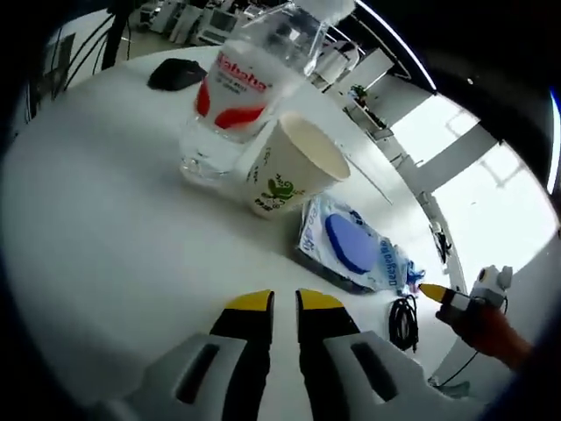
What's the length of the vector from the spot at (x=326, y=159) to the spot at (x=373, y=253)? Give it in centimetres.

18.3

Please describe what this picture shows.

The picture shows a gripper with yellow-tipped fingers above a pale table holding a clear bottle, a paper cup, a blue and white packet and a black cable, with a bright indoor space in the background.

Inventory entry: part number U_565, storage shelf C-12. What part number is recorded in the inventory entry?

U_565

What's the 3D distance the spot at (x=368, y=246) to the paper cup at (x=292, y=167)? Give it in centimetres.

20.3

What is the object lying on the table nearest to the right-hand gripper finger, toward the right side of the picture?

It is a bundle of black cable.

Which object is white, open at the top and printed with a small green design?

It is a paper cup.

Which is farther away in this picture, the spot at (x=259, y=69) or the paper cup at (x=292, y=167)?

paper cup at (x=292, y=167)

